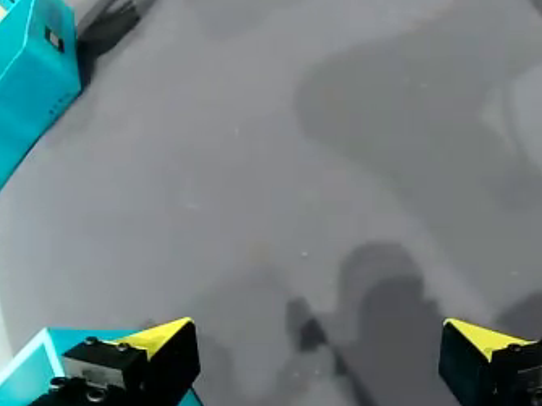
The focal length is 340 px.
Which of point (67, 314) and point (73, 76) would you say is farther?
point (73, 76)

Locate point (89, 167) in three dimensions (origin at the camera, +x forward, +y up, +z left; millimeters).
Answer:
(427, 47, 254)

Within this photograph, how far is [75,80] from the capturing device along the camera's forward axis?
1.579ft

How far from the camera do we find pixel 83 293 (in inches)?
14.69

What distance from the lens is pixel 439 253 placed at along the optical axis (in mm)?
259

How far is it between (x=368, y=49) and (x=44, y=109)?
509 mm

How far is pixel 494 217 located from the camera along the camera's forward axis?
0.817ft

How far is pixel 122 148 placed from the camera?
41.3 cm

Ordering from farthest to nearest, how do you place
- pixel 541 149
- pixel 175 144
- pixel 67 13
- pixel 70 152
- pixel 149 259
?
pixel 67 13
pixel 70 152
pixel 175 144
pixel 149 259
pixel 541 149

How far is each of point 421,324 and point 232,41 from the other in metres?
0.387

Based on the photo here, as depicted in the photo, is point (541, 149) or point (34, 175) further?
point (34, 175)

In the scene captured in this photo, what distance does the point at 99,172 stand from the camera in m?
0.417

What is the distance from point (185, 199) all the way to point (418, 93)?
263 mm

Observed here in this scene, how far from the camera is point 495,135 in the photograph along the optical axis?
0.873 feet

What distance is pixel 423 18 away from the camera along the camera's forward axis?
326 mm

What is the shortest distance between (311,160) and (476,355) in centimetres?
26.0

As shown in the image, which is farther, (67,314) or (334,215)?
(67,314)

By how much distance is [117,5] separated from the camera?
0.556 m

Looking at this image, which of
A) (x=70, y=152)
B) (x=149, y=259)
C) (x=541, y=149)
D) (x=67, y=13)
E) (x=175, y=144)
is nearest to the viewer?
(x=541, y=149)

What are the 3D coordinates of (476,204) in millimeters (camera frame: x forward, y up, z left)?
(258, -2, -176)

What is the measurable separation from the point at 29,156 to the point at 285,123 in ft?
1.590

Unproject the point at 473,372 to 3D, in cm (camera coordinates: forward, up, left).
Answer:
(7.4, -4.8, -5.4)

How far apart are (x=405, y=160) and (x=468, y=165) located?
0.059 meters
